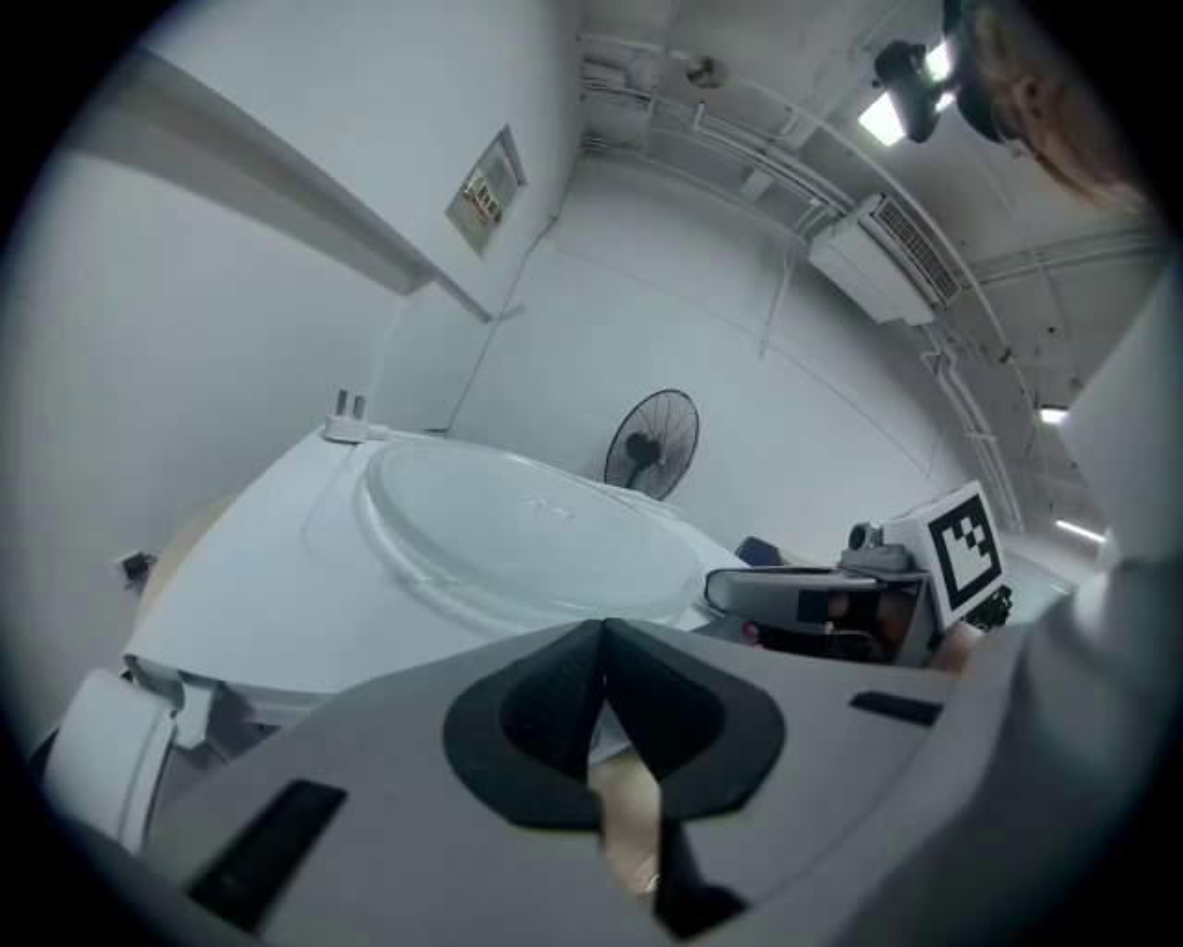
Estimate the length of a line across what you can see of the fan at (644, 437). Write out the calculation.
Actual size ≈ 47.3 cm
Edge pixels: (620, 425), (689, 460)
Size in the image = sqrt((689 - 620)^2 + (460 - 425)^2) = 77 px
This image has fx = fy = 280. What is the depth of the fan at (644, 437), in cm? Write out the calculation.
Depth = focal length * actual size / size in the image = 280 * 47.3 / 77 = 172.0 cm
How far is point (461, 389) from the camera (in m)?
1.65
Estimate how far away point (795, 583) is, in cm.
13.2
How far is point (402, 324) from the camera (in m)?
1.02
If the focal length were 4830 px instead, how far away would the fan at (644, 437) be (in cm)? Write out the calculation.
Depth = focal length * actual size / size in the image = 4830 * 47.3 / 77 = 2967.0 cm
